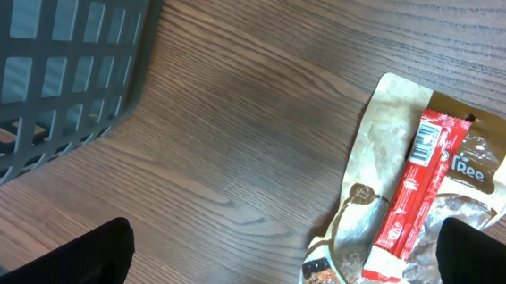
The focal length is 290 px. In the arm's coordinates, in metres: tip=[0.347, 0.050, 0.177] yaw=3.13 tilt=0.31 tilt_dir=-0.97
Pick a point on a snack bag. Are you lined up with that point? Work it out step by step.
Snack bag: at (496, 179)
Going straight down, the gripper lands at: (314, 130)
Offset right in the picture ~ 0.147 m
Offset up in the picture ~ -0.028 m
Picture right, in the arm's axes = (cos(yaw), sin(yaw)) = (cos(3.13), sin(3.13)) = (-1.000, 0.012)
Picture up, in the arm's axes = (-sin(yaw), cos(yaw)) = (-0.012, -1.000)
Move = offset right * picture right + offset up * picture up = 0.147 * (-1.000, 0.012) + (-0.028) * (-0.012, -1.000) = (-0.147, 0.030) m
Target = tip + move = (0.347, 0.050) + (-0.147, 0.030) = (0.200, 0.080) m
Distance to move = sqrt((-0.147)**2 + 0.030**2) = 0.150 m
Lined up (within 0.02 m)? 0.150 >= 0.02, so no
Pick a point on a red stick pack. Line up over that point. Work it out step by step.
Red stick pack: at (442, 129)
Going straight down, the gripper lands at: (314, 130)
Offset right in the picture ~ 0.098 m
Offset up in the picture ~ 0.012 m
Picture right, in the arm's axes = (cos(yaw), sin(yaw)) = (cos(3.13), sin(3.13)) = (-1.000, 0.012)
Picture up, in the arm's axes = (-sin(yaw), cos(yaw)) = (-0.012, -1.000)
Move = offset right * picture right + offset up * picture up = 0.098 * (-1.000, 0.012) + 0.012 * (-0.012, -1.000) = (-0.098, -0.011) m
Target = tip + move = (0.347, 0.050) + (-0.098, -0.011) = (0.249, 0.039) m
Distance to move = sqrt((-0.098)**2 + (-0.011)**2) = 0.099 m
Lined up before the move (within 0.02 m)? 0.099 >= 0.02, so no
